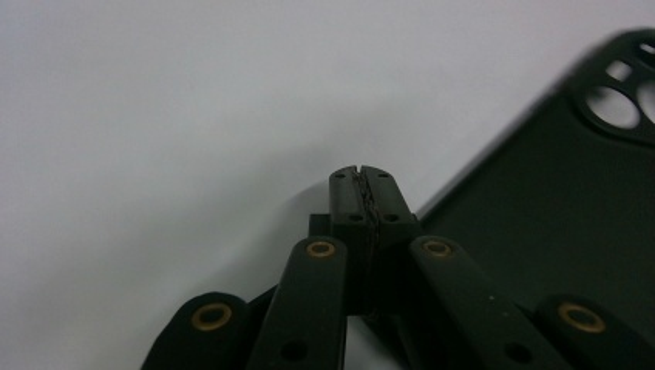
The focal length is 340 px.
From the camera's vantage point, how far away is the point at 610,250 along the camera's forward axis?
9.8cm

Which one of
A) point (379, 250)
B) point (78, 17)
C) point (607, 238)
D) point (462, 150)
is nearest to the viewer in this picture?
point (379, 250)

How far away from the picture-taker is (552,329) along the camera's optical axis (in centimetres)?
5.3

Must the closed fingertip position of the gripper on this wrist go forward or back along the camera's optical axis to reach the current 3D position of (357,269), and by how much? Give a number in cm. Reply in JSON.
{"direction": "back", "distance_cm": 3.9}

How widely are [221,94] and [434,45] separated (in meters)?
0.092

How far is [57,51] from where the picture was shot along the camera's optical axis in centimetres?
13.6

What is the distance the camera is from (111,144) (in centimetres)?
12.0

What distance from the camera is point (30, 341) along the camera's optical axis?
0.308ft

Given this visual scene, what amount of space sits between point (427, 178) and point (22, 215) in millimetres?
135

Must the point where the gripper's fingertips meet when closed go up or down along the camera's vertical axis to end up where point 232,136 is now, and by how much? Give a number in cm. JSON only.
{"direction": "up", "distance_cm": 2.5}

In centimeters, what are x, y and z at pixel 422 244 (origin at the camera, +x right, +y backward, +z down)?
(2.0, -7.0, 1.2)

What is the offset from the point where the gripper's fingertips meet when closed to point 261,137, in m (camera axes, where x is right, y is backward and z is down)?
(-0.034, -0.009, -0.025)

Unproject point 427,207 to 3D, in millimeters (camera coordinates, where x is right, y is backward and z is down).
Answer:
(30, -102, 7)

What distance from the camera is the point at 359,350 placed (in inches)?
3.39

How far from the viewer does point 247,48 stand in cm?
14.0

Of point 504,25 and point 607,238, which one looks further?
point 504,25

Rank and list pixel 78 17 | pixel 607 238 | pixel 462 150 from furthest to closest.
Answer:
pixel 78 17 > pixel 462 150 > pixel 607 238

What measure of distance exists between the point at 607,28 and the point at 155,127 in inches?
7.83

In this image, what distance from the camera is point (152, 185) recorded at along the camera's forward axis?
114 mm

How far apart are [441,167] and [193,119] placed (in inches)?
3.64

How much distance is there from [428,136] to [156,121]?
0.101m

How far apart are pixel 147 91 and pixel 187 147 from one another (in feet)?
0.103

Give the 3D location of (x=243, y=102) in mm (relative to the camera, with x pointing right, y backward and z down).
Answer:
(-32, -129, -32)

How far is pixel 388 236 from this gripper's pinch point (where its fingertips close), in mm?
40

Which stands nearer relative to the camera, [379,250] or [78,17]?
[379,250]

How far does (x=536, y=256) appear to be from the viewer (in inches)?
3.83
